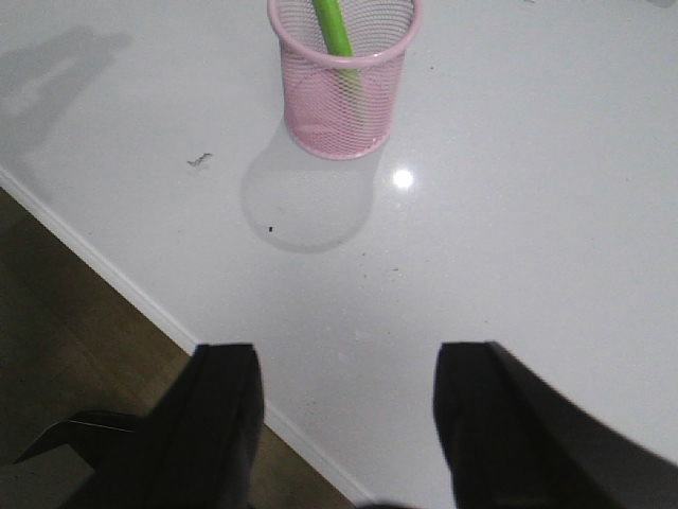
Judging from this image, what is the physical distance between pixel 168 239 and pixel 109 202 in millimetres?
50

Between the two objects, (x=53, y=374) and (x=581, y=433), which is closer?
(x=581, y=433)

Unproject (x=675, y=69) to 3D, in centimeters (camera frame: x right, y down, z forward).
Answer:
(27.7, -14.1, 42.9)

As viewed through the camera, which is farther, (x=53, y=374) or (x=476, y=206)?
(x=53, y=374)

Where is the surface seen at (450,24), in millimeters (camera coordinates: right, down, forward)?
(96, -181, 438)

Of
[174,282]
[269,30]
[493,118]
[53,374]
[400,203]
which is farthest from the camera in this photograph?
[53,374]

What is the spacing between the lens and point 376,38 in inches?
13.75

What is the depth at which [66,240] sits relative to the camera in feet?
1.13

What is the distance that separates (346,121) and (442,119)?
9.5 cm

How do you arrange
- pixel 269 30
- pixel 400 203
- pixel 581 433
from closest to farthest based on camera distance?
pixel 581 433 < pixel 400 203 < pixel 269 30

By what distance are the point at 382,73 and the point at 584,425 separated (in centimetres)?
26.0

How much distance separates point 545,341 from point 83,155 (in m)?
0.33

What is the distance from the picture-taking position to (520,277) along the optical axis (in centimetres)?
34.5

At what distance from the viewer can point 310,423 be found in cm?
30.1

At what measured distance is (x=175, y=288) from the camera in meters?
0.33

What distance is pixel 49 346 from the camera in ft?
3.37

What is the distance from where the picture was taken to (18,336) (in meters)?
1.03

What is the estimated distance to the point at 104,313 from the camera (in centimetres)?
105.8

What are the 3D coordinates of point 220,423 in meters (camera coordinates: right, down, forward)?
(-0.019, 0.030, 0.086)

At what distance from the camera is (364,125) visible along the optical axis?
348 millimetres

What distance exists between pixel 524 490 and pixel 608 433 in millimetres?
16

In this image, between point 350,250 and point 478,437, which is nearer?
point 478,437

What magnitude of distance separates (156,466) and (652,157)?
41.8 centimetres
